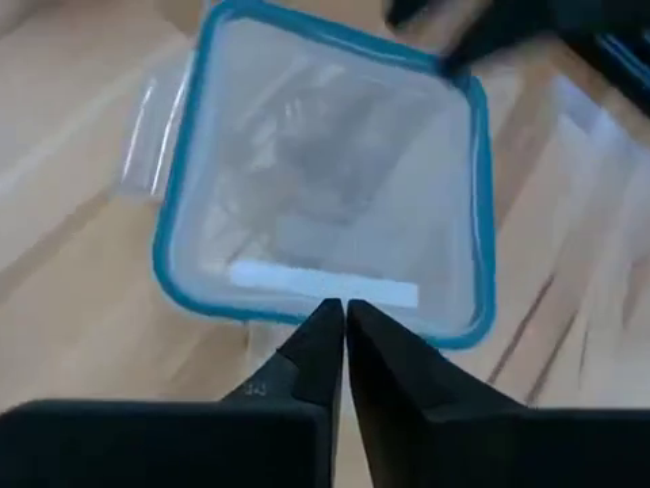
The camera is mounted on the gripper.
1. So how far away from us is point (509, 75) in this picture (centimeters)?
Approximately 42.8 centimeters
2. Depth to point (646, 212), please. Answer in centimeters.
Approximately 43.4 centimeters
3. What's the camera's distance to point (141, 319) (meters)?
Approximately 0.254 meters
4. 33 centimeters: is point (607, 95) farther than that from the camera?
Yes
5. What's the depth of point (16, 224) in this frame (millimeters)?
Approximately 245 millimeters
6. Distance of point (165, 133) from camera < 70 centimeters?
Yes
